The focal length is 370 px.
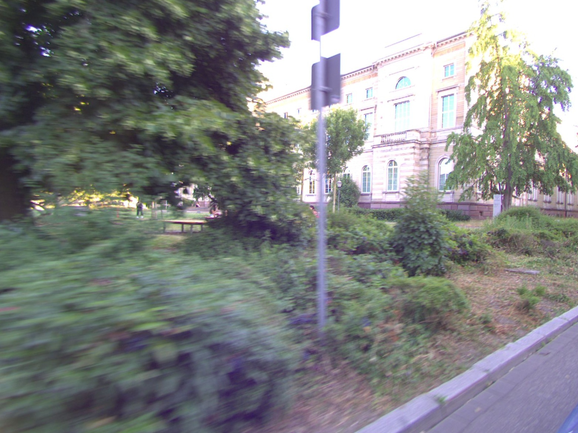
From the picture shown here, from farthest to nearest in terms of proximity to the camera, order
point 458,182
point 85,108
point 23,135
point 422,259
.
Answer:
1. point 458,182
2. point 422,259
3. point 85,108
4. point 23,135

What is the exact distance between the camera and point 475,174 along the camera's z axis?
29037 millimetres

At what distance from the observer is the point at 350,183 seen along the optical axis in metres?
43.6

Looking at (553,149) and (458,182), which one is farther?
(458,182)

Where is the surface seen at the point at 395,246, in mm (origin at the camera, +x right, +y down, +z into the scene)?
(2091, 558, 7128)

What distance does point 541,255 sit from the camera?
9002 mm

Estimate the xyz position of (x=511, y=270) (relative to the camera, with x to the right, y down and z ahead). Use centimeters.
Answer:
(481, 112, 775)

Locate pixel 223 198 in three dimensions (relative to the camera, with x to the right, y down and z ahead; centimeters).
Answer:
(-105, -27, 603)

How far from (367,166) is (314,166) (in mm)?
22290

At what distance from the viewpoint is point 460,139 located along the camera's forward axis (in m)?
32.5

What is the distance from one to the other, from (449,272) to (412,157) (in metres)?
32.7

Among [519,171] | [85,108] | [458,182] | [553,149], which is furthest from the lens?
[458,182]

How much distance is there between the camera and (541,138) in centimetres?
2600

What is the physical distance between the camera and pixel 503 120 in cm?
2707

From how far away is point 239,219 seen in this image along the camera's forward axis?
6.36 meters

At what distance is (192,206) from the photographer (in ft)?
19.1

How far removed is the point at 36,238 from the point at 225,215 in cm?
357

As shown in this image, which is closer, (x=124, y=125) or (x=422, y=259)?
(x=124, y=125)

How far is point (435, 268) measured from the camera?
6970 millimetres

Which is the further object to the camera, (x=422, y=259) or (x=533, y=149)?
(x=533, y=149)

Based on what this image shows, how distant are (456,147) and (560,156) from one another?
23.6 feet

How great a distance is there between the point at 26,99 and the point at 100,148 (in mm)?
1944

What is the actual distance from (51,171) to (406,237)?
5541mm
